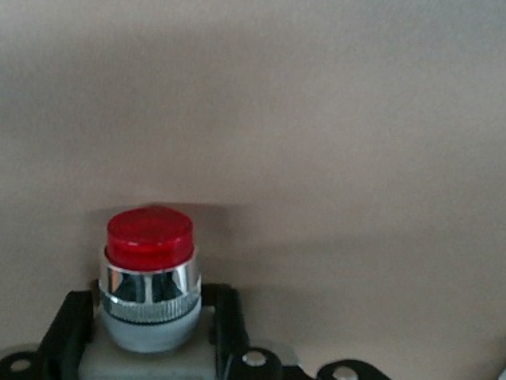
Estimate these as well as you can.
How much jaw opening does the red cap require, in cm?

2.2 cm

